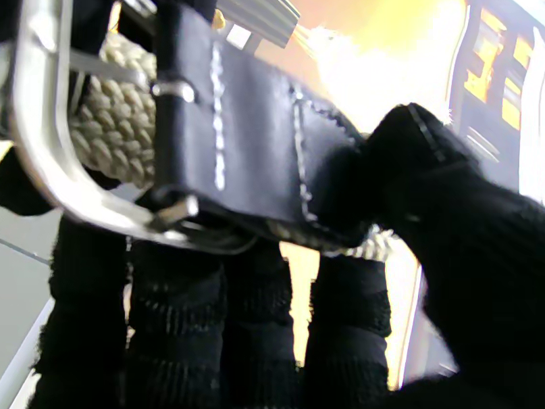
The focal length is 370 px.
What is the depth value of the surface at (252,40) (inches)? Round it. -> Roughly 21 in
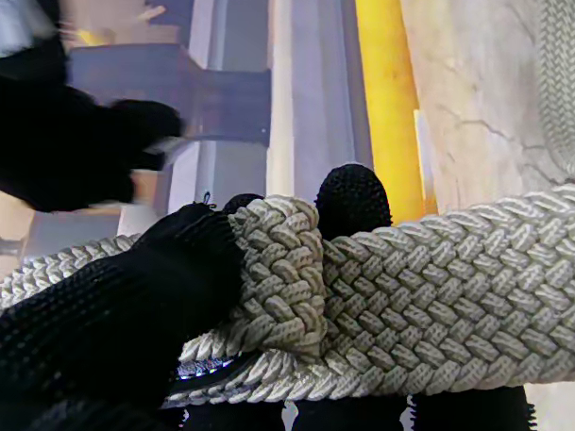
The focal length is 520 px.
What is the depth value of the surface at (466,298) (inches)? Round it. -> Roughly 4 in
